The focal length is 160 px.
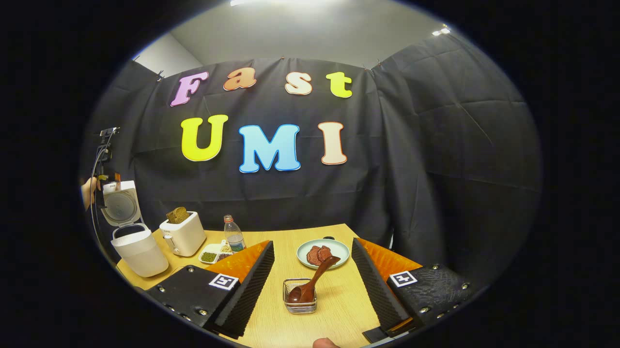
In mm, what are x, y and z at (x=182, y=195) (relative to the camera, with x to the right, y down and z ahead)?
(-805, 136, 730)

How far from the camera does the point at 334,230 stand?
76.0 cm

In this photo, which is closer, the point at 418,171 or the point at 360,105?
the point at 418,171

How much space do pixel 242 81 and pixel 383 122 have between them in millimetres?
994

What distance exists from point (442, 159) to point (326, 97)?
839mm

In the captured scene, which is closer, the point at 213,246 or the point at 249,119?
the point at 213,246

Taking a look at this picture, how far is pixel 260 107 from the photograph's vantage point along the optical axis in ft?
2.741

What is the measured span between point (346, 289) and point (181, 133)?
1175mm

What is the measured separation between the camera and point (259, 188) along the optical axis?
2.862ft

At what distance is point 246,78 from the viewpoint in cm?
76.7

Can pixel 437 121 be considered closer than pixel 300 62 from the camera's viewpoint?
Yes

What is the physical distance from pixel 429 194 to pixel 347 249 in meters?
0.551

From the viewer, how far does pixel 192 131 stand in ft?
2.319

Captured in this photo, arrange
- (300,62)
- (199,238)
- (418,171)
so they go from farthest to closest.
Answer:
(300,62) > (418,171) > (199,238)

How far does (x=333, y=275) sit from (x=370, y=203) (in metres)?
0.626

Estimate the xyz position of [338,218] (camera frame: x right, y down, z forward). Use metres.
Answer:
(0.174, 0.305, 0.957)

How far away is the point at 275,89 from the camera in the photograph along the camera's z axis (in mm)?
843

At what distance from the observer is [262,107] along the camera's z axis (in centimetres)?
83.7

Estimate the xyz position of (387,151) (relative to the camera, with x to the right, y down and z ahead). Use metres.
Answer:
(0.486, -0.176, 0.908)

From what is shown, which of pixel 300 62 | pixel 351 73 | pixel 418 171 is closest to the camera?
pixel 418 171

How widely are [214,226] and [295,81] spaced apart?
119.9cm

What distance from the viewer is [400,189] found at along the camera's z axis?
2.645 ft

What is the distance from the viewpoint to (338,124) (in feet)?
3.117
